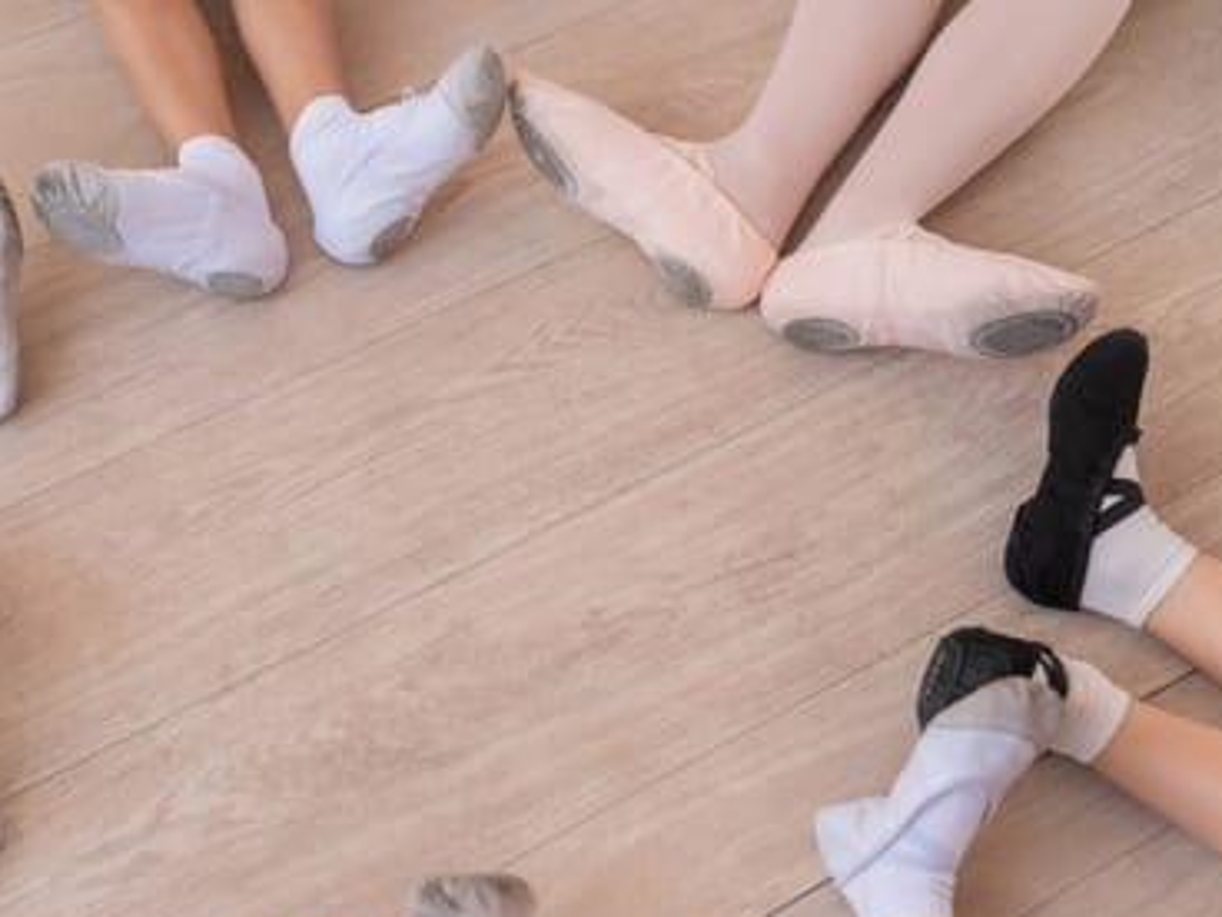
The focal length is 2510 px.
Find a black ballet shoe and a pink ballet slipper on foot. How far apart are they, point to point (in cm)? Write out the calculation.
Black ballet shoe: at (1080, 470), depth ~ 153.1 cm
Pink ballet slipper on foot: at (924, 297), depth ~ 160.0 cm
Offset across the image ~ 14.0 cm
Depth offset = 160.0 - 153.1 = 6.9 cm
Total distance = sqrt(offset across the image**2 + depth offset**2) = sqrt(14.0**2 + 6.9**2) = 15.6 cm
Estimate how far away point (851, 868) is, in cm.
149.0
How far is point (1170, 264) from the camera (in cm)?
172.1
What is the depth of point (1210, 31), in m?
1.826
